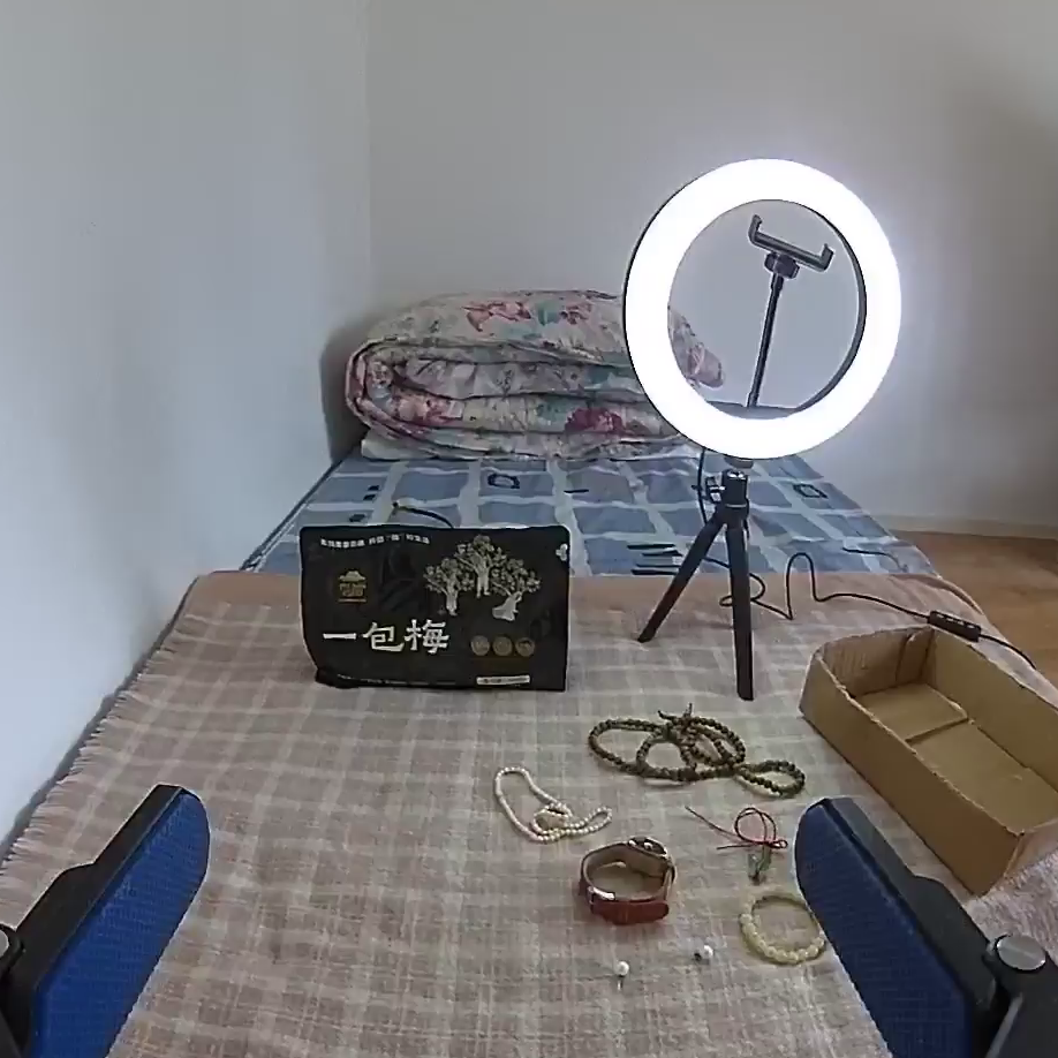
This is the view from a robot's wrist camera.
The estimate for the length of the black snack bag is 9.2 in.
The true width of the black snack bag is 5.6 in.
From where the picture was taken, the cardboard box seen at (975, 760) is about 19.3 in away.
